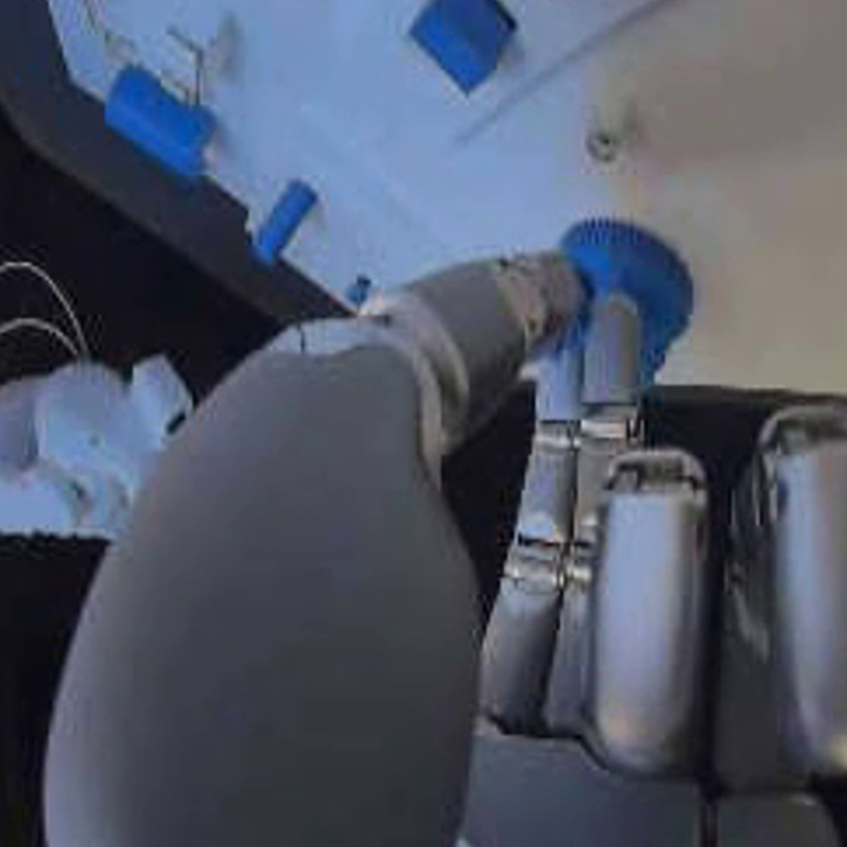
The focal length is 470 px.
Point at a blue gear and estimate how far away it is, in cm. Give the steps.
Position in the image: (624, 260)
Edges: (599, 219), (673, 337)
Size in the image = √((673 - 599)² + (337 - 219)²) = 139 px
Physical size ≈ 4.7 cm
Distance from the camera = focal length × physical size / size in the image = 470 × 4.7 / 139 = 15.9 cm
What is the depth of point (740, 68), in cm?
8.7
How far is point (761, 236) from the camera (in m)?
0.127
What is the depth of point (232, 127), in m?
0.226
